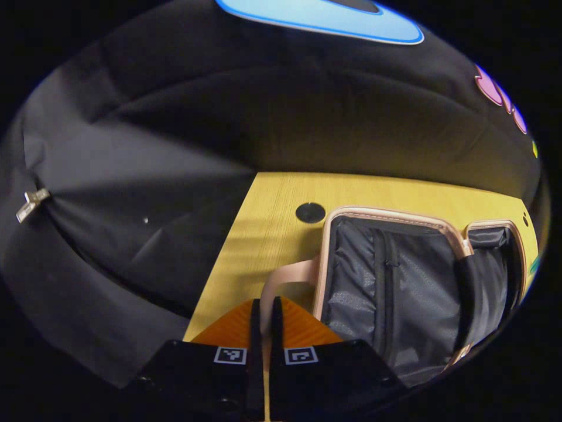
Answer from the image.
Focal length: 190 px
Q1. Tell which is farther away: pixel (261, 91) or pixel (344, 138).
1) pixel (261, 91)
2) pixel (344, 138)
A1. 2)

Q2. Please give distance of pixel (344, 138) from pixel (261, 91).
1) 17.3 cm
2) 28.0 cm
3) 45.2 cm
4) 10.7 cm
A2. 1)

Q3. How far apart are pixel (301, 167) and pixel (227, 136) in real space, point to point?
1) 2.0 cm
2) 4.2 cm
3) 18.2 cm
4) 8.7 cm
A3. 3)

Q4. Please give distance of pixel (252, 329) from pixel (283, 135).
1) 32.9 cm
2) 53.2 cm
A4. 1)

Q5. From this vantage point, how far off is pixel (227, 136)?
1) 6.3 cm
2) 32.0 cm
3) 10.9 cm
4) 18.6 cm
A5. 2)

